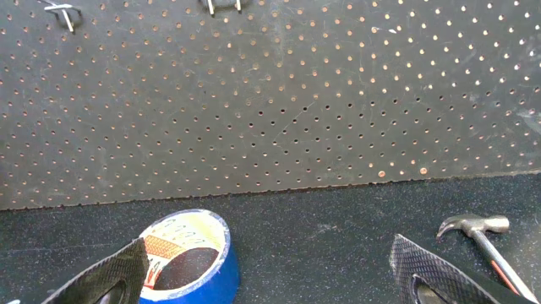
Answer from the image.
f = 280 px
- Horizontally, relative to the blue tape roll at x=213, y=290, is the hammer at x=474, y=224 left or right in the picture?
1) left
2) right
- 2)
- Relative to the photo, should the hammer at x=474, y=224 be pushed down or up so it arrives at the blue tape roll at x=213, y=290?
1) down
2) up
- 1)
